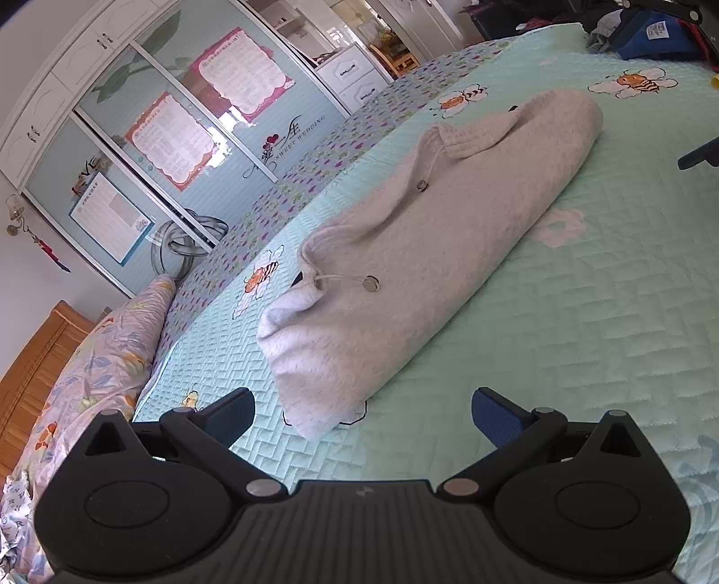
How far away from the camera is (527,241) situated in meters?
0.26

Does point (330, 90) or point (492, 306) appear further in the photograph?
point (330, 90)

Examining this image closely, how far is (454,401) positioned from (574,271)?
13.1 cm

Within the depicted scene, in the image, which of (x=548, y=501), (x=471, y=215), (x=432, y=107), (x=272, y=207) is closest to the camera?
(x=548, y=501)

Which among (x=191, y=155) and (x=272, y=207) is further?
(x=191, y=155)

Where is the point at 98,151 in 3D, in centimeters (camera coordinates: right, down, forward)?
(-184.4, -110.6, 159.8)

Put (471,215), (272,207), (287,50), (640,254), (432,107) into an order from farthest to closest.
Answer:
(287,50), (272,207), (432,107), (471,215), (640,254)

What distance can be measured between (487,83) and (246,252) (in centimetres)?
78.5

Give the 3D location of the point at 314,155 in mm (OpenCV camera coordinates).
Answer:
(-193, -600, 1209)

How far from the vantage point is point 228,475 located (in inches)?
2.53

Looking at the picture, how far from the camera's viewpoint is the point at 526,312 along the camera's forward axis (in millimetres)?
226

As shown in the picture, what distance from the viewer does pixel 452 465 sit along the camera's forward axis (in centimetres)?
19.7

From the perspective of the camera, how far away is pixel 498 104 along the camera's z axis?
491 millimetres

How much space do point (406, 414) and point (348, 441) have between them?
0.191 feet

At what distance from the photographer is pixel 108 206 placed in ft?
5.90

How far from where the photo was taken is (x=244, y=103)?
1.86 meters

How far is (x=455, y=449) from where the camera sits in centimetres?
20.3

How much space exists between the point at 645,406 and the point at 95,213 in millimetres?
2751

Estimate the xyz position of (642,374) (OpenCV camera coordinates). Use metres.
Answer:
(0.160, 0.037, 0.142)

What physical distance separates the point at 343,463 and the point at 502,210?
0.821ft

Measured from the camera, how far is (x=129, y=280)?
207.8 centimetres

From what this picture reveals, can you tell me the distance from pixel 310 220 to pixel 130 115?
207.1cm
